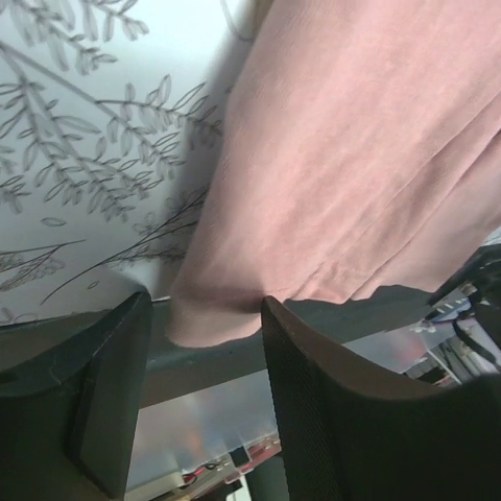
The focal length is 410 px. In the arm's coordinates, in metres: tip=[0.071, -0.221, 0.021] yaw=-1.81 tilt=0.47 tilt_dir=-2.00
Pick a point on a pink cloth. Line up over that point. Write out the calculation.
Pink cloth: at (386, 122)
Spot straight below the gripper: (202, 303)
Gap right in the picture ≈ 0.062 m
Gap up in the picture ≈ 0.056 m
Picture right, in the arm's axes = (cos(yaw), sin(yaw)) = (cos(-1.81), sin(-1.81)) = (-0.237, -0.972)
Picture up, in the arm's axes = (-sin(yaw), cos(yaw)) = (0.972, -0.237)
Move = gap right × picture right + gap up × picture up = 0.062 × (-0.237, -0.972) + 0.056 × (0.972, -0.237) = (0.040, -0.074) m
Target = tip + move = (0.071, -0.221) + (0.040, -0.074) = (0.111, -0.295) m
Distance to move = √(0.040² + (-0.074)²) = 0.084 m
Lined up before moving (within 0.02 m)? 0.084 ≥ 0.02, so no
